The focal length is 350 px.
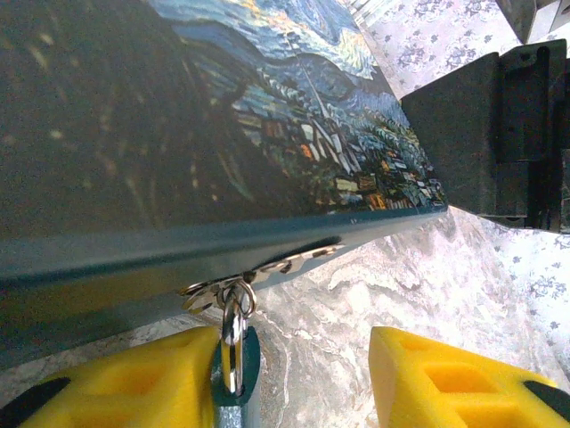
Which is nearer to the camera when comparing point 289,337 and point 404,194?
point 404,194

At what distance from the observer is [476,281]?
385 millimetres

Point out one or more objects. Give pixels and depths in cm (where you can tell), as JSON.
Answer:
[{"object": "blue-and-yellow night-sky-print box", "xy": [178, 115]}, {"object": "metal padlock", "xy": [233, 364], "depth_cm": 7.0}, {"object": "silver hasp", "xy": [268, 268]}]

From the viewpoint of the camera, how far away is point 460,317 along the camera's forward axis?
0.978 ft

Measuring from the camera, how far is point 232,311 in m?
0.068

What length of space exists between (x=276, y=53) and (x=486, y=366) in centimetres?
7.5

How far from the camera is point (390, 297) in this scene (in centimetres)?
22.2

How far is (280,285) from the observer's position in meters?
0.153

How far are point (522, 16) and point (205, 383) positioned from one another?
7.26 inches

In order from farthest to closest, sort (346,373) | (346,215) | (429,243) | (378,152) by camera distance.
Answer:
(429,243), (346,373), (378,152), (346,215)

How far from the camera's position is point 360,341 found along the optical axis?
17.7 cm

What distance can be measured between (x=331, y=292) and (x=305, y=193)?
0.425 ft

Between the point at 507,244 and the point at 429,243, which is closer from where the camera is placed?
the point at 429,243

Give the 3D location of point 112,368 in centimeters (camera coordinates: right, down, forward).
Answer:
(-3.5, 3.1, 6.9)

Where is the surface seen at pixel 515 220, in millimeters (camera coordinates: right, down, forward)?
(91, 2, 140)

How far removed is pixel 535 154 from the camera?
12.0 cm

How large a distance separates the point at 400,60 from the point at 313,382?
66.6 centimetres

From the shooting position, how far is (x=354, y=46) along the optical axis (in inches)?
4.52
